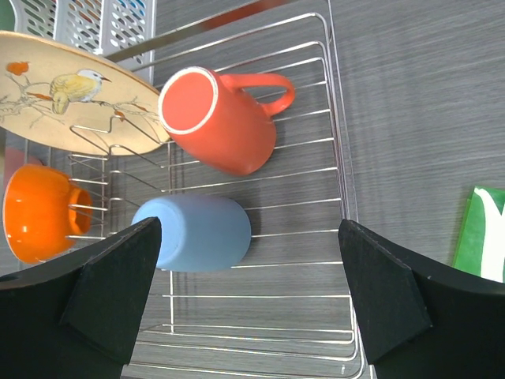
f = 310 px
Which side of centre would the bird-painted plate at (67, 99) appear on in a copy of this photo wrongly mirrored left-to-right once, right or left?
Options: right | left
right
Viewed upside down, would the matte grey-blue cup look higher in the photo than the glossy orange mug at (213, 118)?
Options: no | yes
yes
